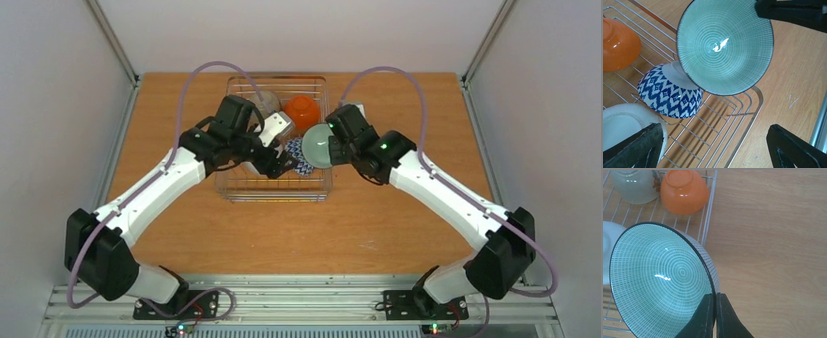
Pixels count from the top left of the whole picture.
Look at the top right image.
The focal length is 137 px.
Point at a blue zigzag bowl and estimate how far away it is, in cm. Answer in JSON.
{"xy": [669, 94], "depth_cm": 19.9}
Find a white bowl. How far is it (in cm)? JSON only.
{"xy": [624, 122], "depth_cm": 17.3}
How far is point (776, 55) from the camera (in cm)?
40.5
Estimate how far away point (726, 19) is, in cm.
17.3
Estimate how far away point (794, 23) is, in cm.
13.3
